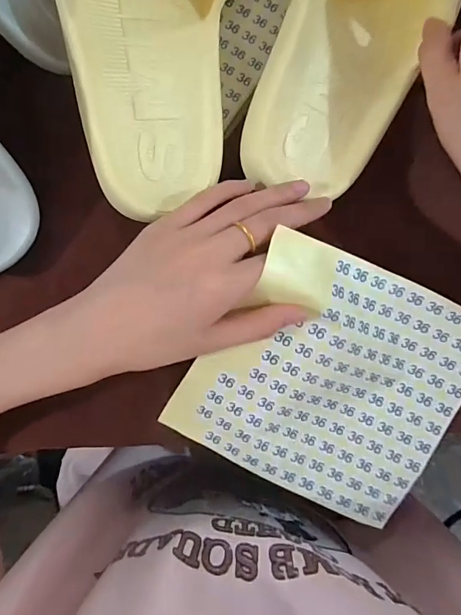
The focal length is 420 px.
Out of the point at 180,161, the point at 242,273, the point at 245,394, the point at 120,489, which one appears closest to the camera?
the point at 242,273

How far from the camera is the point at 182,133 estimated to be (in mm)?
238

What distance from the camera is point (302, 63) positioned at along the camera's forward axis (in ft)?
0.766

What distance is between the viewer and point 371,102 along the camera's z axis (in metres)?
0.250

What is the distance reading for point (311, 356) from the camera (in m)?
0.253

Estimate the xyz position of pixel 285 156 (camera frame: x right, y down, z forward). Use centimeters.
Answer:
(3.4, -9.4, 24.6)

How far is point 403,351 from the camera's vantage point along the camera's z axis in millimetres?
276

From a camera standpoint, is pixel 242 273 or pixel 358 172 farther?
pixel 358 172

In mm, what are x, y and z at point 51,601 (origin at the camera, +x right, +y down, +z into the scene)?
(-94, 149, 239)

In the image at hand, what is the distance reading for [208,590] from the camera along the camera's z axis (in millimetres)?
234

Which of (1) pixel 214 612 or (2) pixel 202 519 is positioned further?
(2) pixel 202 519

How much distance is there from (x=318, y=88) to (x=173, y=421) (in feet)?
0.753

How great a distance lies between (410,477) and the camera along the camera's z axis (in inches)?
11.75

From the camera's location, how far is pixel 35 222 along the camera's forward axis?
0.251 metres

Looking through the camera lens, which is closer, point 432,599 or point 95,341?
point 95,341

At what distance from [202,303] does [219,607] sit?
0.480ft

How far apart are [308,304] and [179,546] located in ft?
0.489

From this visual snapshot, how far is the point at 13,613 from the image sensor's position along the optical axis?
0.735 feet

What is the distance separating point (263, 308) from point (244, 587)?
0.141 m

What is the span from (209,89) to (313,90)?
0.213 feet

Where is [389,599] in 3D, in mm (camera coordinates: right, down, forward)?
(86, 155, 262)

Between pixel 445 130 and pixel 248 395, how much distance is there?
188 millimetres

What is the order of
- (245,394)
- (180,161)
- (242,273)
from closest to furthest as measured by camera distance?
(242,273), (180,161), (245,394)
